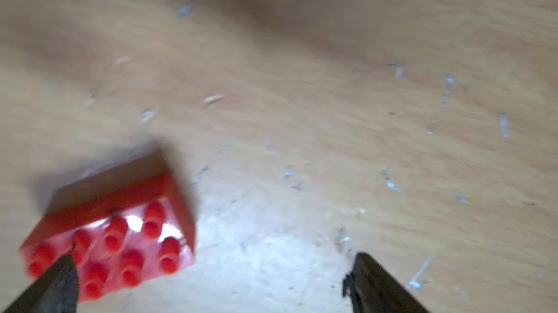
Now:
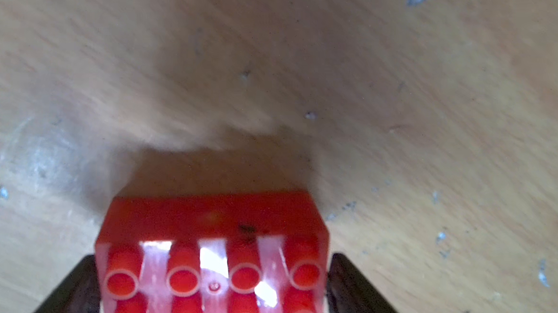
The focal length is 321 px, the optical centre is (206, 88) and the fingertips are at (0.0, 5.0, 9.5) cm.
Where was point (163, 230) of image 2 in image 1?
[64, 227]
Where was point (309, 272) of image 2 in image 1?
[152, 228]
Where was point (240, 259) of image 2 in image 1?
[107, 231]
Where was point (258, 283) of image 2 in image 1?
[121, 244]
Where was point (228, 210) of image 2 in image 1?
[108, 202]
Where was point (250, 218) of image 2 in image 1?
[118, 198]
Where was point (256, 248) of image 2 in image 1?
[122, 221]
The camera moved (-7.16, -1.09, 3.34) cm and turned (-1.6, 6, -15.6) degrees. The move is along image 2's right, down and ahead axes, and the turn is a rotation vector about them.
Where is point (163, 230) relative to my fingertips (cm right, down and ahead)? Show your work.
Match in image 1: (64, 227)
Lens distortion: small
Corrected for the turn = (64, 227) rotated by (1.6, -6, 15.6) degrees = (-10, 175)
Parallax in x = -10 - 163 = -173 px
Pixels from centre = -10 - 206 = -216 px
Depth = (focal length * move right - pixels from centre * move ahead) / parallax = (321 * (-7.16) - (-216) * 3.34) / (-173) = (-2298.36 - (-721.44)) / (-173) = -1576.92 / (-173) = 9.1 cm
Right of the camera ~ -1.2 cm
Down from the camera ~ 3.8 cm
From the fingertips = (right, down, depth) - fingertips = (-1.2, 3.8, 9.1) - (0.0, 5.0, 9.5) = (-1.2, -1.2, -0.4) cm
Is that point where the fingertips would close? maybe
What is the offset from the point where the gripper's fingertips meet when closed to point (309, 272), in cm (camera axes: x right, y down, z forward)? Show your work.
Match in image 1: (152, 228)
Lens distortion: small
Corrected for the turn = (152, 228) rotated by (1.6, -6, 15.6) degrees = (82, 197)
Parallax in x = 82 - 309 = -227 px
Pixels from centre = 82 - 206 = -124 px
Depth = (focal length * move right - pixels from centre * move ahead) / parallax = (321 * (-7.16) - (-124) * 3.34) / (-227) = (-2298.36 - (-414.16)) / (-227) = -1884.2 / (-227) = 8.3 cm
Right of the camera ~ 2.7 cm
Down from the camera ~ 4.5 cm
From the fingertips = (right, down, depth) - fingertips = (2.7, 4.5, 8.3) - (0.0, 5.0, 9.5) = (2.7, -0.5, -1.2) cm
Is that point where the fingertips would close? maybe
